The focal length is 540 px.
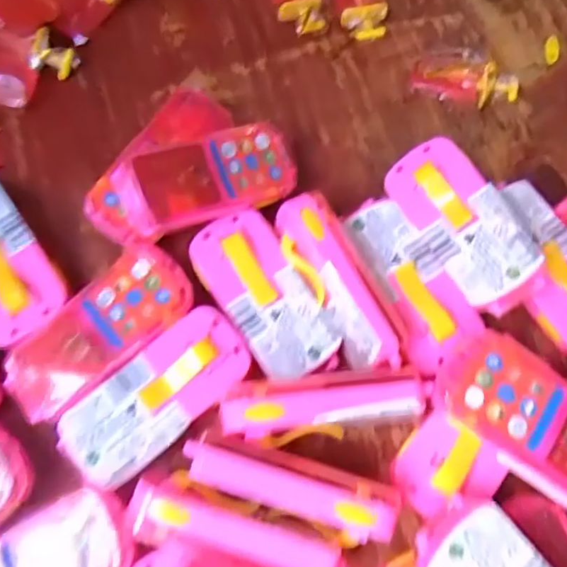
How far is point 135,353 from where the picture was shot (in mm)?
282

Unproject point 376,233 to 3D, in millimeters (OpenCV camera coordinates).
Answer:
(52, -29, 304)

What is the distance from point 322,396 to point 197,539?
3.17 inches

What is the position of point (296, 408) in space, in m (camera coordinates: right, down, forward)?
(0.006, 0.058, 0.255)

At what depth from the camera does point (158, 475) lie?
0.267 metres

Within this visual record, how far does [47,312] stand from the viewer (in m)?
0.288

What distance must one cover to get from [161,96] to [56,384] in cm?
18.8

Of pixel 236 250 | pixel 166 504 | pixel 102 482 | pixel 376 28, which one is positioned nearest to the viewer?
pixel 166 504

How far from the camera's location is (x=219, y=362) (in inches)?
11.07

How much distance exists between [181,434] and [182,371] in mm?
31

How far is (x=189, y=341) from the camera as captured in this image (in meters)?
0.286

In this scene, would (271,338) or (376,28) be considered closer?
(271,338)

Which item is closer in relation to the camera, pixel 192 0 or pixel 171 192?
pixel 171 192

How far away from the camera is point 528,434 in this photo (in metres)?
0.252

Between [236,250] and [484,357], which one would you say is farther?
[236,250]

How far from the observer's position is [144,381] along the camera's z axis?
28.1cm

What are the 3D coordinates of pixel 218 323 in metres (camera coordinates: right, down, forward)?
(-0.035, 0.021, 0.290)

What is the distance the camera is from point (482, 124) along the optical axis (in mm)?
343

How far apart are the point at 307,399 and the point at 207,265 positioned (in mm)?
94

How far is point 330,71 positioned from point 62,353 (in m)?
0.237

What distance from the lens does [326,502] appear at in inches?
9.61

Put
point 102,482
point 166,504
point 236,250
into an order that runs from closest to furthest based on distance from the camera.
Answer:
point 166,504 → point 102,482 → point 236,250

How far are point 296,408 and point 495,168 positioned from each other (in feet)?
0.666
